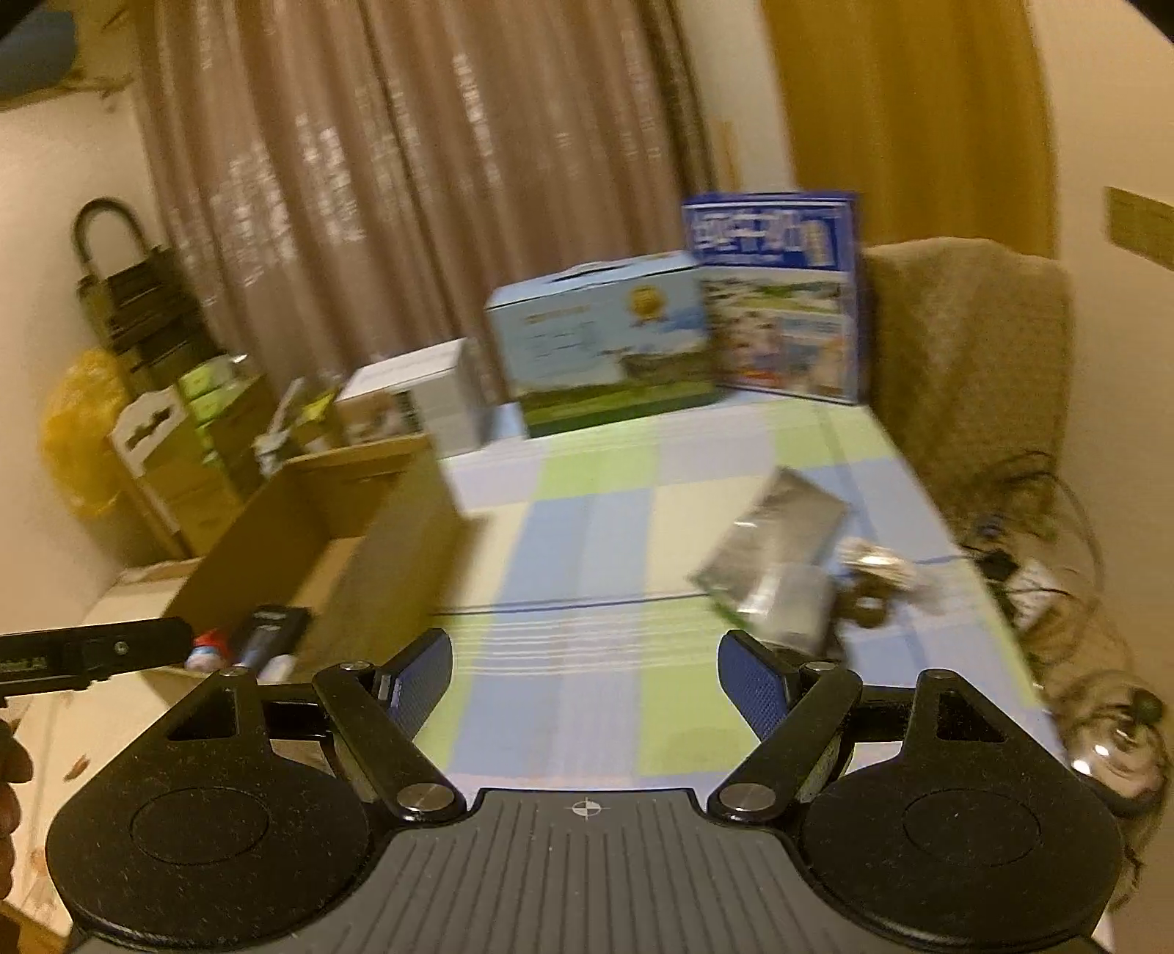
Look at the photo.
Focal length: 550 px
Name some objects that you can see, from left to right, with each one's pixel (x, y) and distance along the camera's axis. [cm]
- brown curtain: [343, 186], 136.1 cm
- open cardboard box: [365, 539], 41.9 cm
- white box: [436, 390], 71.7 cm
- blue green cardboard box: [591, 343], 68.9 cm
- blue white box: [781, 283], 62.5 cm
- brown tape roll: [864, 602], 41.3 cm
- fabric covered chair: [972, 362], 68.5 cm

